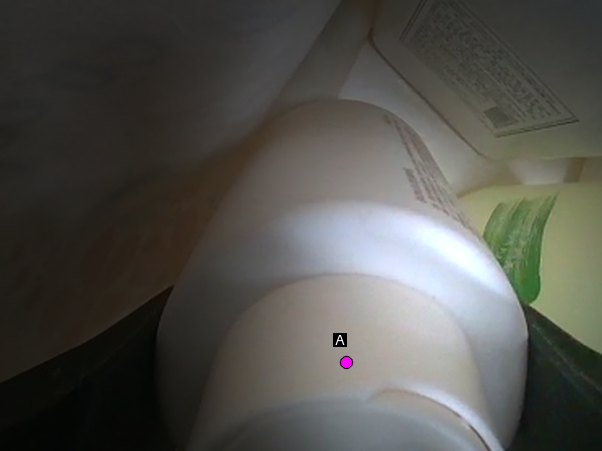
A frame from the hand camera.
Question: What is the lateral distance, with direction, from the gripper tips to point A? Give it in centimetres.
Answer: right by 0.3

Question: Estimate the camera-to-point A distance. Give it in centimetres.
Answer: 7.9

